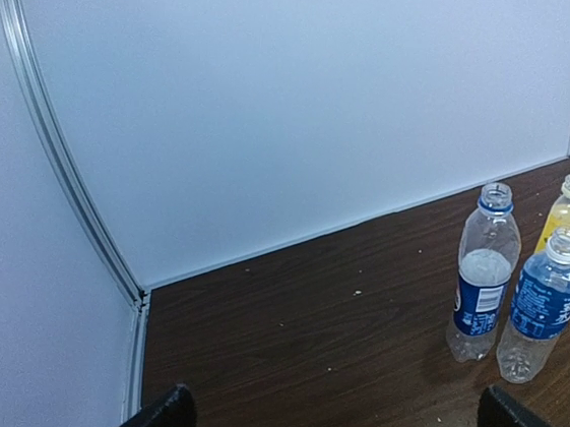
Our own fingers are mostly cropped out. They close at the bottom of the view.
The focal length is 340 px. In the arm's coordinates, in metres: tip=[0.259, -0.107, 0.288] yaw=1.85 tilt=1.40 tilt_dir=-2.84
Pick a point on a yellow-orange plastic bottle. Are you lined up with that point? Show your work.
Yellow-orange plastic bottle: at (569, 211)
Going straight down, the gripper lands: below the picture
Gap right in the picture: about 0.236 m
Gap up in the picture: about 0.220 m
Picture right, in the arm's axes = (cos(yaw), sin(yaw)) = (cos(1.85), sin(1.85)) = (-0.276, 0.961)
Picture up, in the arm's axes = (-sin(yaw), cos(yaw)) = (-0.961, -0.276)
Move = gap right * picture right + gap up * picture up = 0.236 * (-0.276, 0.961) + 0.220 * (-0.961, -0.276) = (-0.277, 0.166) m
Target = tip + move = (0.259, -0.107) + (-0.277, 0.166) = (-0.018, 0.059) m
Distance to move = sqrt((-0.277)^2 + 0.166^2) = 0.323 m
Lined up (within 0.02 m)? 0.323 >= 0.02, so no
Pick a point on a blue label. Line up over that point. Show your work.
Blue label: at (542, 309)
Going straight down, the gripper lands: below the picture
Gap right in the picture: about 0.168 m
Gap up in the picture: about 0.137 m
Picture right, in the arm's axes = (cos(yaw), sin(yaw)) = (cos(1.85), sin(1.85)) = (-0.276, 0.961)
Picture up, in the arm's axes = (-sin(yaw), cos(yaw)) = (-0.961, -0.276)
Move = gap right * picture right + gap up * picture up = 0.168 * (-0.276, 0.961) + 0.137 * (-0.961, -0.276) = (-0.178, 0.124) m
Target = tip + move = (0.259, -0.107) + (-0.178, 0.124) = (0.081, 0.017) m
Distance to move = sqrt((-0.178)^2 + 0.124^2) = 0.217 m
Lined up before the move (within 0.02 m)? 0.217 >= 0.02, so no
